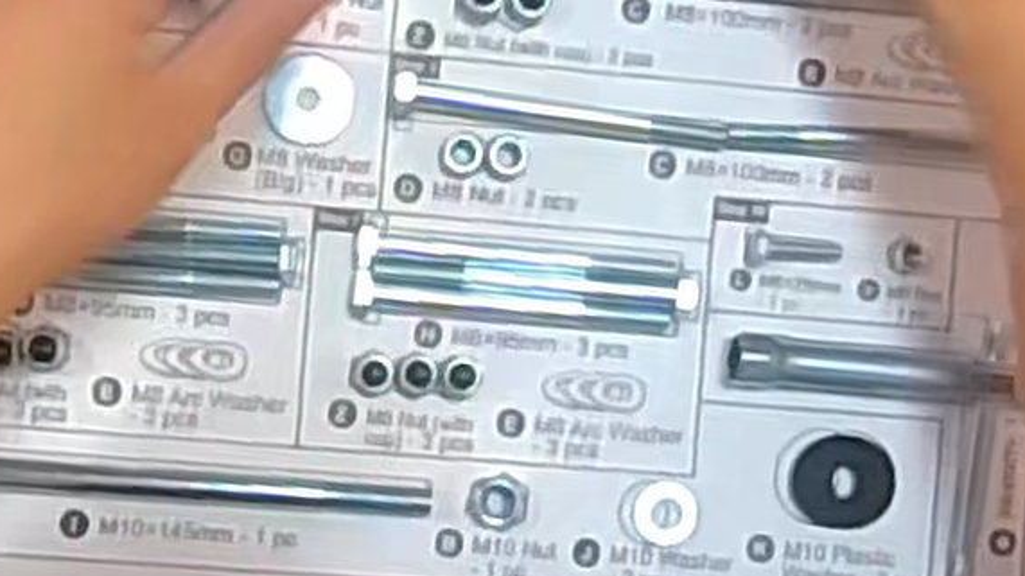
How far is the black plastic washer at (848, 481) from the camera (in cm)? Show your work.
Endpoints: (788, 481), (895, 481)
Physical size: about 3.4 cm
Size in the image = 895 - 788 = 107 px
Focal length: about 1420 px
Depth = focal length * physical size / size in the image = 1420 * 3.4 / 107 = 45.1 cm
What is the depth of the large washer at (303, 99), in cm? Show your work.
Endpoints: (310, 52), (310, 147)
Physical size: about 2.9 cm
Size in the image = 147 - 52 = 95 px
Depth = focal length * physical size / size in the image = 1420 * 2.9 / 95 = 43.3 cm
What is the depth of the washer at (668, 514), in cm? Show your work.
Endpoints: (629, 514), (699, 514)
Physical size: about 2.2 cm
Size in the image = 699 - 629 = 70 px
Depth = focal length * physical size / size in the image = 1420 * 2.2 / 70 = 44.6 cm
